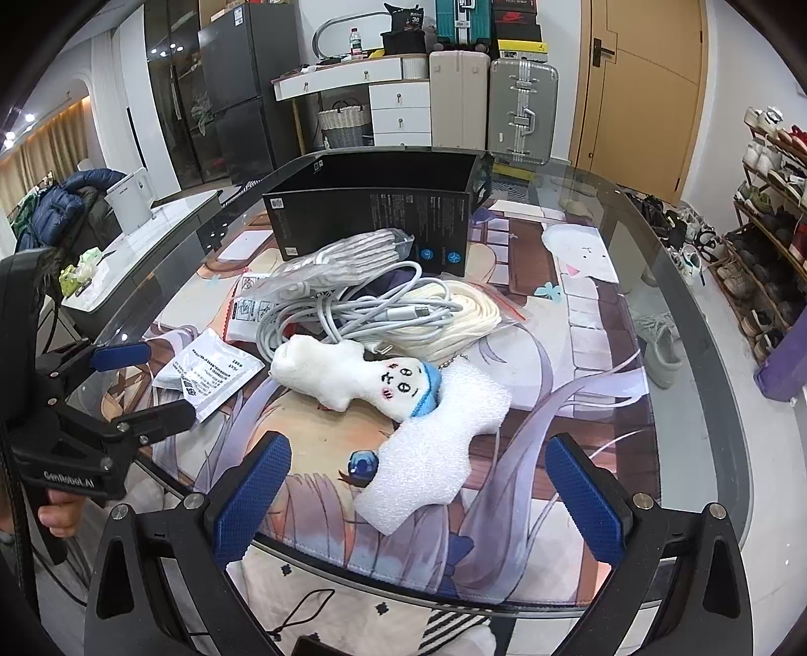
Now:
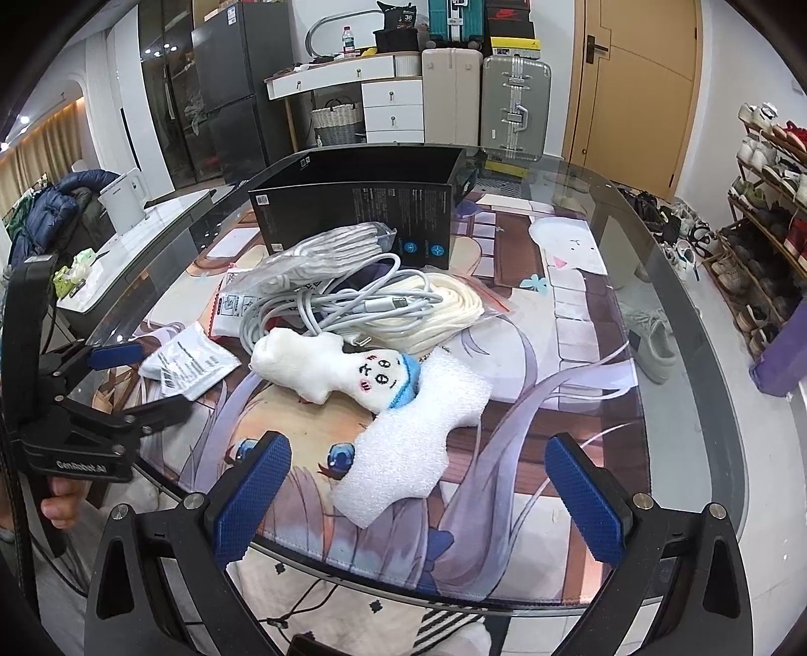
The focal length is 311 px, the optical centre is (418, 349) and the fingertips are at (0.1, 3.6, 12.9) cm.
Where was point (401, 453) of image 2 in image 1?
[425, 460]
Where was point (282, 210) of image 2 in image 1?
[297, 214]
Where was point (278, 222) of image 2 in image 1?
[292, 226]
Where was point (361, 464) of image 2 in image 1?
[386, 472]
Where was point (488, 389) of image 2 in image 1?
[509, 398]
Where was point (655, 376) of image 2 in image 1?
[661, 381]
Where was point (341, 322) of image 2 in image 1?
[362, 329]
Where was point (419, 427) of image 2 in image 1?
[442, 435]
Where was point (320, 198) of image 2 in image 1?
[335, 203]
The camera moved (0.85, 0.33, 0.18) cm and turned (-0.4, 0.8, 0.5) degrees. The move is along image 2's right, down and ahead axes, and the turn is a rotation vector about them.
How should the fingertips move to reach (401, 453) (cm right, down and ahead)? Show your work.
Same point in image 1: (425, 460)
Lens distortion: small
Without the rotation = (425, 460) rotated by (0.4, -0.8, -0.5) degrees = (422, 457)
Parallax in x = 422 - 401 = 21 px
Pixels from centre = 422 - 418 = 4 px
Depth = (focal length * move right - pixels from centre * move ahead) / parallax = (311 * 0.85 - 4 * 0.18) / 21 = (264.35 - 0.72) / 21 = 263.63 / 21 = 12.6 cm
Right of the camera = (x - centre x) * depth / focal length = (401 - 418) * 12.6 / 311 = -0.7 cm
Down from the camera = (y - centre y) * depth / focal length = (453 - 349) * 12.6 / 311 = 4.2 cm
Offset = (right, down, depth) - fingertips = (-0.7, 4.2, 12.6) - (0.1, 3.6, 12.9) = (-0.8, 0.6, -0.3) cm
Is that point where the fingertips would close? yes
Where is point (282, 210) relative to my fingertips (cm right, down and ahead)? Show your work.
Same point in image 1: (297, 214)
Lens distortion: too large to triangulate
Depth by eye ~ 22.1 cm
Right of the camera ~ -11.3 cm
Down from the camera ~ -11.5 cm
Offset = (right, down, depth) - fingertips = (-11.3, -11.5, 22.1) - (0.1, 3.6, 12.9) = (-11.4, -15.1, 9.2) cm
Is that point where the fingertips would close? no
